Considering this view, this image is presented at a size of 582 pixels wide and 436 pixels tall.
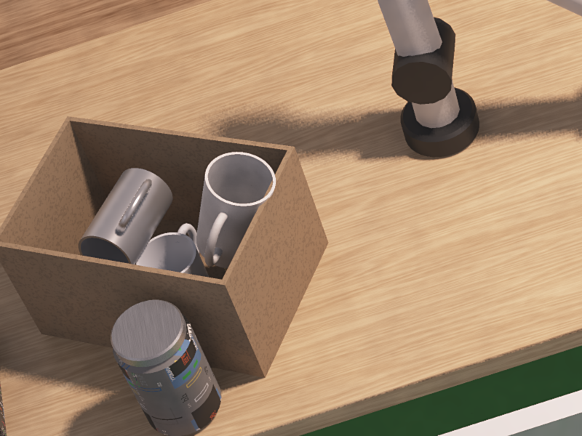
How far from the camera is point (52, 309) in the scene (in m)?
2.068

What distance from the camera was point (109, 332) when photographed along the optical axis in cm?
205.8

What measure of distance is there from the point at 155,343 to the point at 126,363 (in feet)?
0.134

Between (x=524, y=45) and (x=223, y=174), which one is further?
(x=524, y=45)

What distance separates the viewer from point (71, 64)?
2436 millimetres

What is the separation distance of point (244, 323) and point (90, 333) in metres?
0.236

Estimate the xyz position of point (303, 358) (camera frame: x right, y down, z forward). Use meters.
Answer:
(0.014, 0.159, 2.006)

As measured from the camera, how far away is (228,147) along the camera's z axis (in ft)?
6.645

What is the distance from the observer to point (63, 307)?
2054mm

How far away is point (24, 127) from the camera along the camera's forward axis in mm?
2375

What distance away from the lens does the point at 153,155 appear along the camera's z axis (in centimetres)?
209.6

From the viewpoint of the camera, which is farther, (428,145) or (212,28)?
(212,28)

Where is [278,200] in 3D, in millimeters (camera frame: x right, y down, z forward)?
(-14, -20, 1968)

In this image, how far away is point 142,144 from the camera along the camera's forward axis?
82.14 inches

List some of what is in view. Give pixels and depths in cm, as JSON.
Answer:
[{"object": "mug", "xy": [127, 217], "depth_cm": 197.4}]

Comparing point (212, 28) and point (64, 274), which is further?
point (212, 28)

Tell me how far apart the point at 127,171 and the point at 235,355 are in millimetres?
253

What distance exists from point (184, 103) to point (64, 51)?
9.07 inches
